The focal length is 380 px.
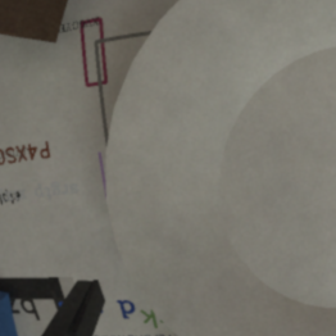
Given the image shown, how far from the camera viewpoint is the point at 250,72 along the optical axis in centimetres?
15.8

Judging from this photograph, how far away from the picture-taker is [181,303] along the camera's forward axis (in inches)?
7.14

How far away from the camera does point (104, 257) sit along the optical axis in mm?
198

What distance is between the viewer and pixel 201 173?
0.172 meters

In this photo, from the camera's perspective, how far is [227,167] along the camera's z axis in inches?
6.77

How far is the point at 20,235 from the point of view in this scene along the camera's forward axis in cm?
20.3

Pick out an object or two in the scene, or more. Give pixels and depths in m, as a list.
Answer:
- plate (327, 156): 0.163 m
